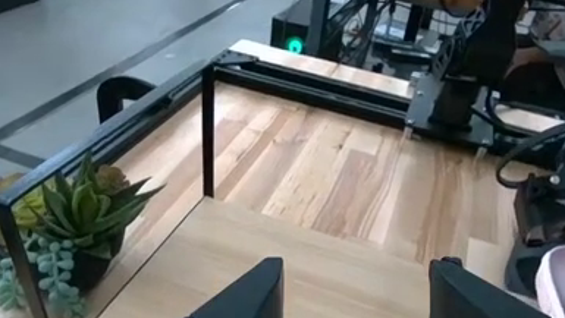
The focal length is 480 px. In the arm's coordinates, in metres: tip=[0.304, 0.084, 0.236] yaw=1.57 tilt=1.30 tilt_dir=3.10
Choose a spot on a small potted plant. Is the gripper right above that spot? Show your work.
Small potted plant: at (74, 216)
Going straight down, the gripper lands: below the image
Gap right in the image ≈ -0.172 m
Gap up in the image ≈ 0.197 m
Image right, in the arm's axes = (cos(yaw), sin(yaw)) = (cos(1.57), sin(1.57)) = (0.001, 1.000)
Image up, in the arm's axes = (-sin(yaw), cos(yaw)) = (-1.000, 0.001)
Move = gap right × image right + gap up × image up = -0.172 × (0.001, 1.000) + 0.197 × (-1.000, 0.001) = (-0.197, -0.172) m
New position = tip + move = (0.304, 0.084) + (-0.197, -0.172) = (0.107, -0.088) m
Length of the move = √((-0.197)² + (-0.172)²) = 0.262 m
Lined up (within 0.02 m)? 0.262 ≥ 0.02, so no
